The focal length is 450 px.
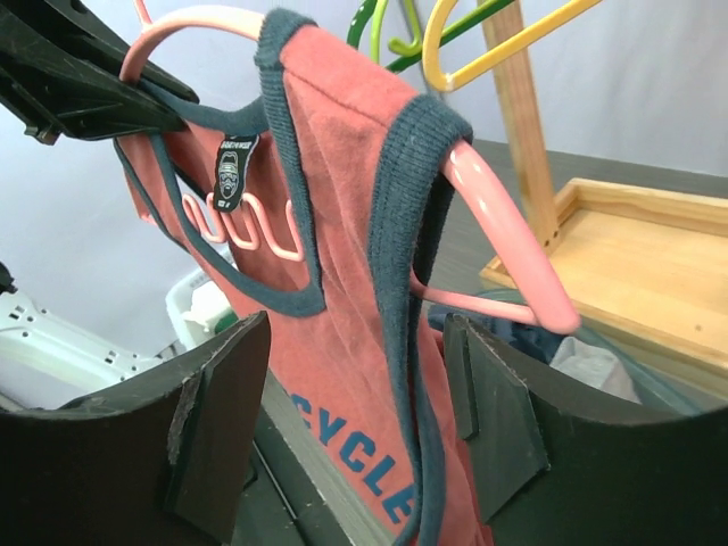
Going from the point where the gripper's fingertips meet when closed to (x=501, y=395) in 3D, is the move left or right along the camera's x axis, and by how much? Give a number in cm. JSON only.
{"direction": "right", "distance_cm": 3.2}

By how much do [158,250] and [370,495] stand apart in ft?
2.196

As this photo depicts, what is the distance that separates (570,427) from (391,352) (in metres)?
0.102

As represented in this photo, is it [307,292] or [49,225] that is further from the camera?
[49,225]

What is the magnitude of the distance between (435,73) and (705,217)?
452 mm

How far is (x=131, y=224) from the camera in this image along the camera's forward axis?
764 mm

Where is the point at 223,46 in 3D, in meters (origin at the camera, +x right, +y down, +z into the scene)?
(-0.241, -0.383, 0.747)

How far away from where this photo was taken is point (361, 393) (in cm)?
25.8

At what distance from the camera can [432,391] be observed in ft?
0.620

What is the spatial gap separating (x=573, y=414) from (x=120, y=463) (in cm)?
6.6

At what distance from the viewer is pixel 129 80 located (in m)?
0.275

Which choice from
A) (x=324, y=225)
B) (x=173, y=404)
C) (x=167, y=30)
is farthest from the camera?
(x=167, y=30)

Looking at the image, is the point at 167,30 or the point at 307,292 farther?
the point at 307,292

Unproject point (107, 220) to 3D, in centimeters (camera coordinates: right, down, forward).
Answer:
(-43.3, -8.8, 74.1)

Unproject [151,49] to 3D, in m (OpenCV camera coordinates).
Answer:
(-0.111, -0.115, 0.228)

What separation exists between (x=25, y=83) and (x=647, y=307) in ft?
2.042

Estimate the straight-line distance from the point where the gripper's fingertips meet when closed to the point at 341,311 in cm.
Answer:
5.3

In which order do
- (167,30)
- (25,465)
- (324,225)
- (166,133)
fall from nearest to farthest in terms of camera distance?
(25,465), (324,225), (167,30), (166,133)

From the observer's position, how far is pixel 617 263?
59.3 cm

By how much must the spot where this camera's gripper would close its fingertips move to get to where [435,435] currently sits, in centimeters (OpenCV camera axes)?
(3.3, 5.3, 4.4)

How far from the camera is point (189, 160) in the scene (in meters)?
0.312

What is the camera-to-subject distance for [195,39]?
0.720m

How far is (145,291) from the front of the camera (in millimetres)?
817

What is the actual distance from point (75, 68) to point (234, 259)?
146 millimetres

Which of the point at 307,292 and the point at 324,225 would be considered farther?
the point at 307,292

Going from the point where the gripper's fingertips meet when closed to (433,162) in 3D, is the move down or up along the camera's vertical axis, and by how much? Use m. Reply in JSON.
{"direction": "up", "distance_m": 0.046}

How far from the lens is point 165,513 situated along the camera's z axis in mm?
76
